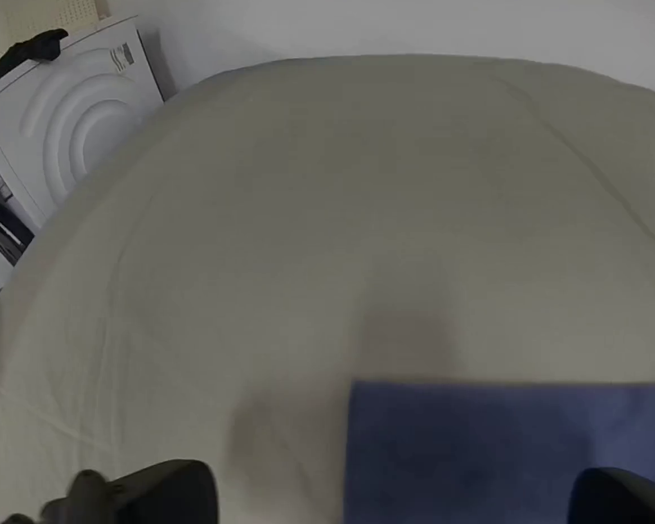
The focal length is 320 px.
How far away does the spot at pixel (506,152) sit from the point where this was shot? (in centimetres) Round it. 25 cm
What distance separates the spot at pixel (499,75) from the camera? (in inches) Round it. 17 in
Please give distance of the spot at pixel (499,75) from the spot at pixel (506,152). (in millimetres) 326 mm
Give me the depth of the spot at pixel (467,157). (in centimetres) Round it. 25 cm
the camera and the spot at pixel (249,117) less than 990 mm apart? yes
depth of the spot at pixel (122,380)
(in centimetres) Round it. 18 cm
